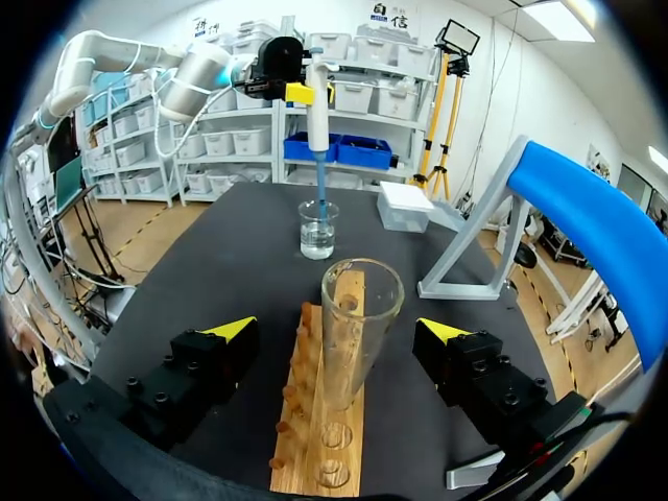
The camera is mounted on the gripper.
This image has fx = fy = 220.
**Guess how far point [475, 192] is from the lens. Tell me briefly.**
Estimated at 224 cm.

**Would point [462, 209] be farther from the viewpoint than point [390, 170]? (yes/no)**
yes

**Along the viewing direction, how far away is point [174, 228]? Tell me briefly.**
Roughly 166 cm.

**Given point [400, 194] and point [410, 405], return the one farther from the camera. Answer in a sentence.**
Point [400, 194] is the more distant one.

